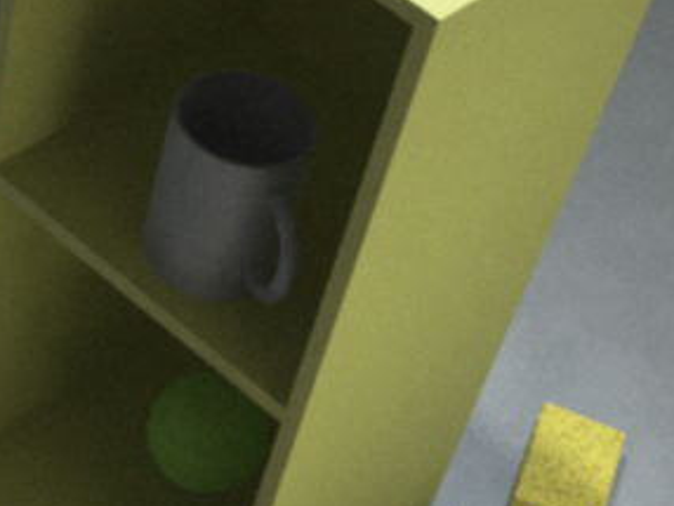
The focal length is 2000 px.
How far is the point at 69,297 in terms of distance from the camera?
1288mm

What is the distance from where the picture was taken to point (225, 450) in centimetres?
128.2

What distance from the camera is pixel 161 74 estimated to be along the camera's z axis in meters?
1.202

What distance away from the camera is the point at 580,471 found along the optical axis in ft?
4.596

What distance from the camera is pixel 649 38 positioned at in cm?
183.6

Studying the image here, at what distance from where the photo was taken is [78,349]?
4.418 ft

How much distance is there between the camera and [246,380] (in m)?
1.047
